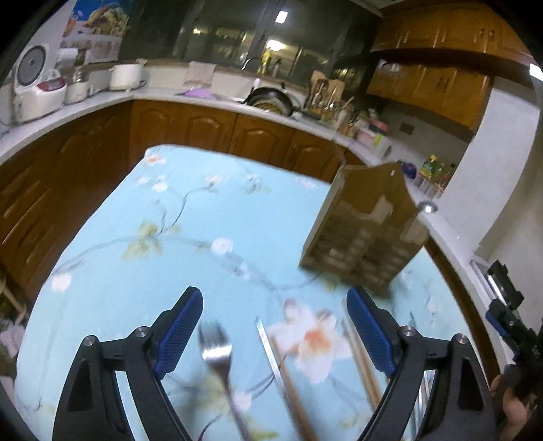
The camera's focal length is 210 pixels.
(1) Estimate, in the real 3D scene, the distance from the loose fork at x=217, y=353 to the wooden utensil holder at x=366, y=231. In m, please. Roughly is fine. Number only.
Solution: 0.22
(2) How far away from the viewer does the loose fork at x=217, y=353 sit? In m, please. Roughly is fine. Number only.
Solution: 0.17
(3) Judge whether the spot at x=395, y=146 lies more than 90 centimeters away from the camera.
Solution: Yes
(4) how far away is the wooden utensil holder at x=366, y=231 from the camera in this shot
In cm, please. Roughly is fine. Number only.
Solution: 24
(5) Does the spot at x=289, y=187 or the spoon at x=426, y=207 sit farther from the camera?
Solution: spot at x=289, y=187
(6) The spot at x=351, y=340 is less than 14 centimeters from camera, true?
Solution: No
